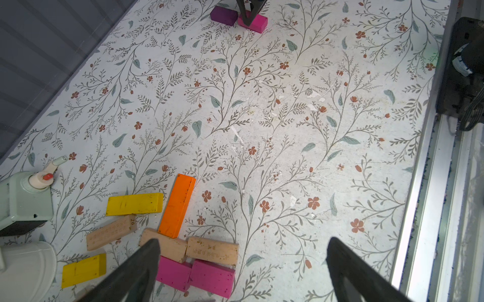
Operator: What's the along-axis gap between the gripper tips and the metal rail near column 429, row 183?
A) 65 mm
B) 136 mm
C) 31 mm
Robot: B
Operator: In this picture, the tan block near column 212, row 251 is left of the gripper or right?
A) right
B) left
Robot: B
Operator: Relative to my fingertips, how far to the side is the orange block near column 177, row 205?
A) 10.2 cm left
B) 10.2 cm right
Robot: A
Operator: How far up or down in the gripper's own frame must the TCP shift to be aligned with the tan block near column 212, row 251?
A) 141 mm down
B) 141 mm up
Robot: A
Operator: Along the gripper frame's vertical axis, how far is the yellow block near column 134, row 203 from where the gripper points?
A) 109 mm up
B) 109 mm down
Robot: B
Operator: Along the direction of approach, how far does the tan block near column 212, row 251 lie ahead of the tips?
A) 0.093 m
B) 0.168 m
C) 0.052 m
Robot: A
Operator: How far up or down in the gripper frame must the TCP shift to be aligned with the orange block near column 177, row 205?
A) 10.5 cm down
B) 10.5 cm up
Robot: A
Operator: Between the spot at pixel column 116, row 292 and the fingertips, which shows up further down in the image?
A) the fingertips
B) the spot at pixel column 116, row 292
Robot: B
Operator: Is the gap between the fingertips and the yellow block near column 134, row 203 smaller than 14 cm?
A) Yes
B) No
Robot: B
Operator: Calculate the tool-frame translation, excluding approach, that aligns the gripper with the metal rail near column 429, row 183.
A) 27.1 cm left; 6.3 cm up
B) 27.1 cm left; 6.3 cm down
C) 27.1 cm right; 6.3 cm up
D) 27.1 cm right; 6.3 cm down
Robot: D
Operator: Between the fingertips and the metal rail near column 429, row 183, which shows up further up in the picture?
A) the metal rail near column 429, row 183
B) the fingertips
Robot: A
